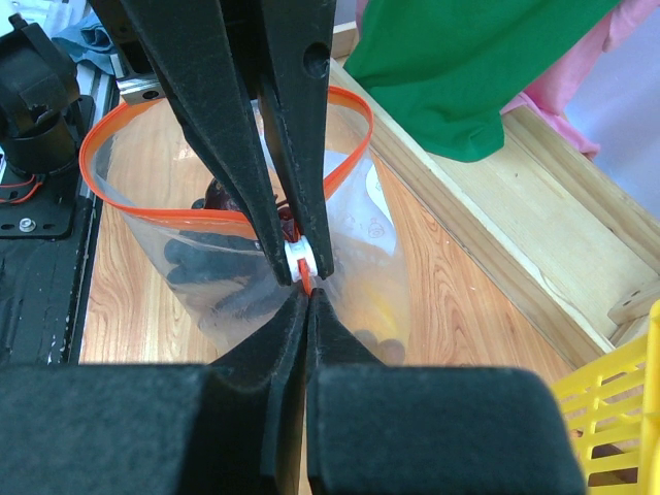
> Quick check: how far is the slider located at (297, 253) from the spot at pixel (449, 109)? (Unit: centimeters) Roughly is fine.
50 centimetres
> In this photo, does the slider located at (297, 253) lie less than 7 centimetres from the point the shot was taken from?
no
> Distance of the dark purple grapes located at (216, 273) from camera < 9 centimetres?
no
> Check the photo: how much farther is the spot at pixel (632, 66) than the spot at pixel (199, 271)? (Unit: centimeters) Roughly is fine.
40 centimetres
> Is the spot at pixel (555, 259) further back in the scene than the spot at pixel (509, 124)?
no
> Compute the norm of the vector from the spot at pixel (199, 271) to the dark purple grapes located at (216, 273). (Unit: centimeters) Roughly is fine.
1 centimetre
